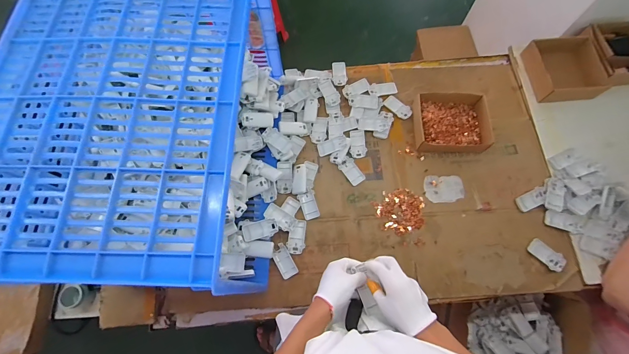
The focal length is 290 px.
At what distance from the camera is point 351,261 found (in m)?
0.569

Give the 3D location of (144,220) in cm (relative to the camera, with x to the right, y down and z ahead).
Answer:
(-24.3, 6.2, 41.4)

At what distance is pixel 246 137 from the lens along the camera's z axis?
84.4cm

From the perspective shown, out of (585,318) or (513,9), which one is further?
(513,9)

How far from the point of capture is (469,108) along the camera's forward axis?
89.9cm

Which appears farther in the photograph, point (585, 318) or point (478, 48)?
point (478, 48)

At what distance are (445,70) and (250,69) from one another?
643 millimetres

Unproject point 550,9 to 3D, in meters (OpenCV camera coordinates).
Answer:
(0.864, -0.614, 1.065)

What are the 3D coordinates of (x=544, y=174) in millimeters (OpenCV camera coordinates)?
(664, -8, 838)

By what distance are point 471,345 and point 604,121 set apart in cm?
77.8

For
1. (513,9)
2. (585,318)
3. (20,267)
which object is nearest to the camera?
(20,267)

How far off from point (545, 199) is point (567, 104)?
309mm

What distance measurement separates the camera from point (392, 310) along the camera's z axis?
1.563ft

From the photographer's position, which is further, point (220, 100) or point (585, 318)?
point (585, 318)

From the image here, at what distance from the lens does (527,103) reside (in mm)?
912

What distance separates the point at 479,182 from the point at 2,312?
1.333 meters

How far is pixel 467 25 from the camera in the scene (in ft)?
4.676

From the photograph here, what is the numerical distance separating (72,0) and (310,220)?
677mm

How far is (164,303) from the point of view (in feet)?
2.465

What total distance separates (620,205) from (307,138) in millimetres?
854

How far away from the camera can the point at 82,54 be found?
0.465 meters

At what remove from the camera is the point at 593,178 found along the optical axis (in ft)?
2.623

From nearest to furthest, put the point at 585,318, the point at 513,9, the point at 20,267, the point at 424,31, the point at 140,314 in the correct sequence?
the point at 20,267 < the point at 140,314 < the point at 585,318 < the point at 513,9 < the point at 424,31
